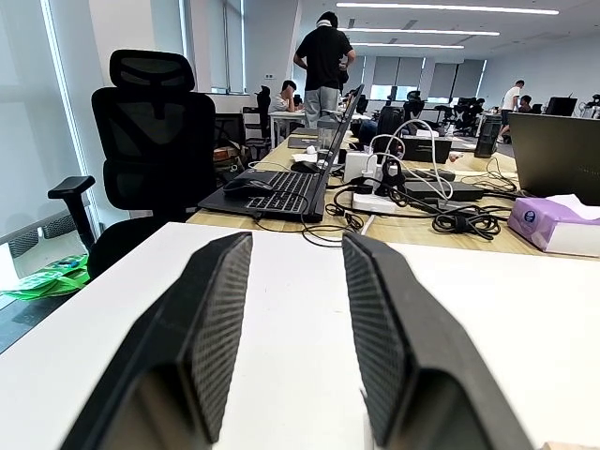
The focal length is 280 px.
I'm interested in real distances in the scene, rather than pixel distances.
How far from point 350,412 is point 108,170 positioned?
1.329m

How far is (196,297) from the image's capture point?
63mm

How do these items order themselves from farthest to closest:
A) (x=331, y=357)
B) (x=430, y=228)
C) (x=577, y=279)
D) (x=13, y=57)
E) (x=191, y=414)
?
1. (x=13, y=57)
2. (x=430, y=228)
3. (x=577, y=279)
4. (x=331, y=357)
5. (x=191, y=414)

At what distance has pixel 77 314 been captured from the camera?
1.033 feet

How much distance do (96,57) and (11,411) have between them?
1.421m

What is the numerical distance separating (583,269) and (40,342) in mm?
726

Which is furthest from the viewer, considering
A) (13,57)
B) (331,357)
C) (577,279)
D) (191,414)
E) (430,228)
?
(13,57)

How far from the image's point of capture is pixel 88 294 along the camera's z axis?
1.131 feet

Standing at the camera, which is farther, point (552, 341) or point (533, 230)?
point (533, 230)

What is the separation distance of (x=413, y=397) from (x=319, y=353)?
0.788ft

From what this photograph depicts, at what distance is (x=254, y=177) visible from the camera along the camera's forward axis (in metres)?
0.822

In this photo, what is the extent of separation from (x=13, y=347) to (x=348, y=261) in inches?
13.99

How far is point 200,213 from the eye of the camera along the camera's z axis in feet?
1.997

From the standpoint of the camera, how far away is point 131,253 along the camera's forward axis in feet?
1.437

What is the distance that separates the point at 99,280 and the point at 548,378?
0.508 m

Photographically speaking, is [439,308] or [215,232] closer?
[439,308]

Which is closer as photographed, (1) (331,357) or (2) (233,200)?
(1) (331,357)

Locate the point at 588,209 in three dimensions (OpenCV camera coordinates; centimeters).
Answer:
(52.3, -4.2, 50.8)

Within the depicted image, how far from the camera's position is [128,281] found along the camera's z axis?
373mm

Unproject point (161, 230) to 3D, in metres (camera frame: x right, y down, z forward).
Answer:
(-0.250, -0.005, 0.518)

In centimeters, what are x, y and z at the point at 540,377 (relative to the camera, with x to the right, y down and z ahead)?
(22.3, 13.3, 26.1)

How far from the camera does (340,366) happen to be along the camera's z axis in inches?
10.43

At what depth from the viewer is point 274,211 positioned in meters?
0.587
